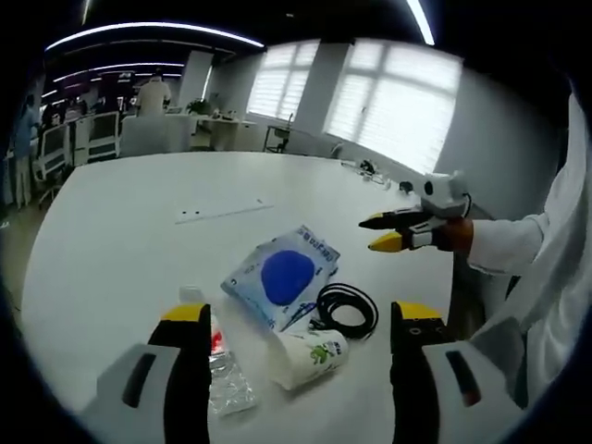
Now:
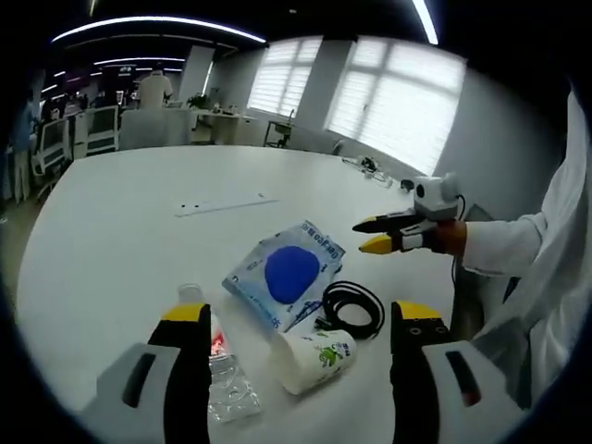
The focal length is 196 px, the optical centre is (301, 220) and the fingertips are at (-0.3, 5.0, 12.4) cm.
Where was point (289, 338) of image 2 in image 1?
[284, 337]
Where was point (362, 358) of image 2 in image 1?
[355, 357]
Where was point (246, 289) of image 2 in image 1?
[244, 291]
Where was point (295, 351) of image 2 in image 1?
[288, 349]
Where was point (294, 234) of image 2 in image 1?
[290, 239]
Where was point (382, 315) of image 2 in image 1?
[376, 316]
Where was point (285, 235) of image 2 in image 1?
[281, 240]
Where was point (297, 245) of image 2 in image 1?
[293, 249]
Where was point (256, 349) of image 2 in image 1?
[253, 347]
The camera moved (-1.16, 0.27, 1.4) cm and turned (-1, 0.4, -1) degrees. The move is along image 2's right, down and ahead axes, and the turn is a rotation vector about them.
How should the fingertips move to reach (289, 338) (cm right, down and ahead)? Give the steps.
Same point in image 1: (284, 337)
Lens distortion: too large to triangulate
Depth by eye ≈ 17.5 cm
Right of the camera ≈ -1.2 cm
Down from the camera ≈ 12.1 cm
From the fingertips = (right, down, depth) - fingertips = (-1.2, 12.1, 17.5) - (-0.3, 5.0, 12.4) = (-0.9, 7.1, 5.1) cm
Between the fingers? no
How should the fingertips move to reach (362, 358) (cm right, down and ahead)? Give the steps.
Same point in image 1: (355, 357)
Lens distortion: too large to triangulate
Depth by eye ≈ 21.9 cm
Right of the camera ≈ 8.7 cm
Down from the camera ≈ 19.8 cm
From the fingertips = (right, down, depth) - fingertips = (8.7, 19.8, 21.9) - (-0.3, 5.0, 12.4) = (9.0, 14.8, 9.5) cm
Between the fingers? no
